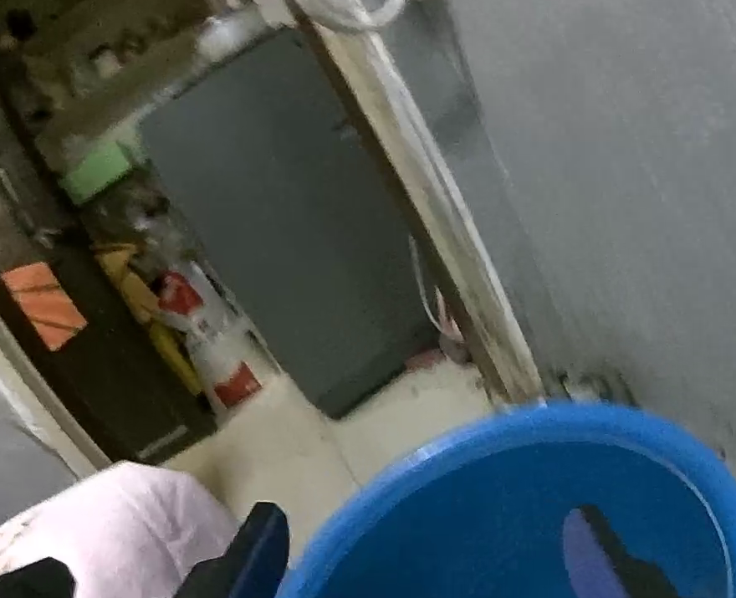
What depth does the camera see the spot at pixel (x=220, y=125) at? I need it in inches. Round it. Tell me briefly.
About 40 inches.
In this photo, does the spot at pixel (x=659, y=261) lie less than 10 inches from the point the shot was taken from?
nope
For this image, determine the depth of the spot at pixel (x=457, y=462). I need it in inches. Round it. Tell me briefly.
Roughly 13 inches.
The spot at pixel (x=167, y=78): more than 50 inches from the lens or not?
yep
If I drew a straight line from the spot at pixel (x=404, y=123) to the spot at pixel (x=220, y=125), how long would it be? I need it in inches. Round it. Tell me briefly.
Approximately 18 inches.
